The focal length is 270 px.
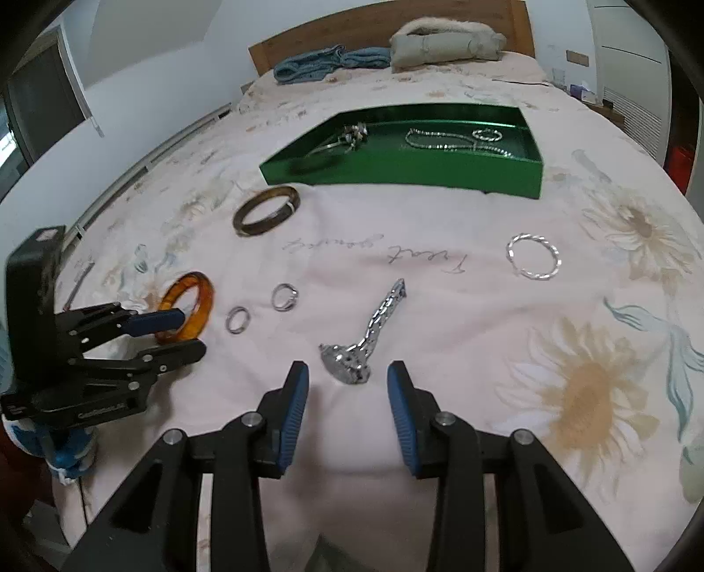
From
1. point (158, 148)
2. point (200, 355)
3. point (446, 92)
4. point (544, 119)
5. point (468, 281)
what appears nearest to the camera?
point (468, 281)

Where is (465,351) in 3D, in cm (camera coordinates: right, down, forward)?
(5.6, 2.6, 12.0)

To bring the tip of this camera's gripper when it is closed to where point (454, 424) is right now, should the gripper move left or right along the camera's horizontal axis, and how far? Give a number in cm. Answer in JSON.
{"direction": "right", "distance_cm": 3.2}

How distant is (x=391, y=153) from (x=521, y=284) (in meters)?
0.153

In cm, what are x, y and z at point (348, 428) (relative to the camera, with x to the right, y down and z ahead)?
(0.0, 6.1, 11.4)

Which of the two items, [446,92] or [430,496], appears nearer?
[430,496]

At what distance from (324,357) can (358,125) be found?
0.366 metres

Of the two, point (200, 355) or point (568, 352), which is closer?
point (568, 352)

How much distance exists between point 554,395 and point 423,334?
7.4cm

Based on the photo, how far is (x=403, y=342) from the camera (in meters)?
0.134

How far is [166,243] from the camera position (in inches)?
11.84

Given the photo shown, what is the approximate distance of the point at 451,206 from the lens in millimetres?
190

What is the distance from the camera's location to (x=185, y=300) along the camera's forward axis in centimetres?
21.0

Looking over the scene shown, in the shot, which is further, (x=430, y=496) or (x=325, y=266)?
(x=325, y=266)

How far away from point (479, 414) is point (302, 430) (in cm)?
8.3

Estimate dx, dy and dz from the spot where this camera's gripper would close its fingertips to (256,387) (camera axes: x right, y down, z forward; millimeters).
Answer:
(-53, 15, 11)

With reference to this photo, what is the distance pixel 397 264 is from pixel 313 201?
0.121 m

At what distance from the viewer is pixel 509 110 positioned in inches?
10.35

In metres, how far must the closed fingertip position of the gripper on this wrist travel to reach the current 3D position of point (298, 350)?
0.036

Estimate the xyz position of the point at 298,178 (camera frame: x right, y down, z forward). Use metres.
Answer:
(-0.055, -0.130, 0.275)

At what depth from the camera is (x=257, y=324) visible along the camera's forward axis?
170 mm

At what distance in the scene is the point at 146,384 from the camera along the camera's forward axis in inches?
4.96

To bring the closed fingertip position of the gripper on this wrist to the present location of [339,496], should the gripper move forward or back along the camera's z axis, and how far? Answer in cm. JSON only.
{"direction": "back", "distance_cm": 3.4}

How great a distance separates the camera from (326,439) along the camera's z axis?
0.374ft

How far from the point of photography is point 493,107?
0.274 meters

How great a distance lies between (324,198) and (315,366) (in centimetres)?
16.3

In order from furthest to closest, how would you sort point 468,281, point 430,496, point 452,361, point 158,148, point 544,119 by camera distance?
1. point 158,148
2. point 544,119
3. point 468,281
4. point 452,361
5. point 430,496
